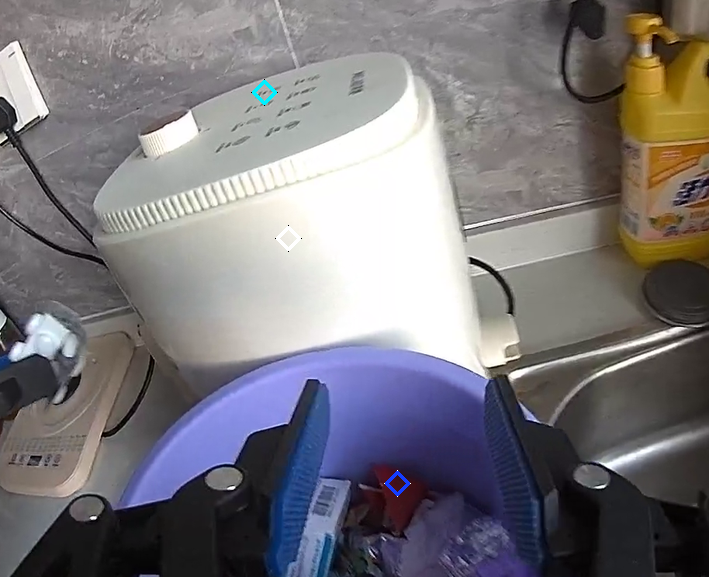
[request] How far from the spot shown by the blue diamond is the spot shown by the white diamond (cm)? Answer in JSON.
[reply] {"result_cm": 14.8}
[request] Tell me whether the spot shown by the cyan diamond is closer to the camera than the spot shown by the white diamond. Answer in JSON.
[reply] {"result": false}
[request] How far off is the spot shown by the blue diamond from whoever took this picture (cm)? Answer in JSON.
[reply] {"result_cm": 25.0}
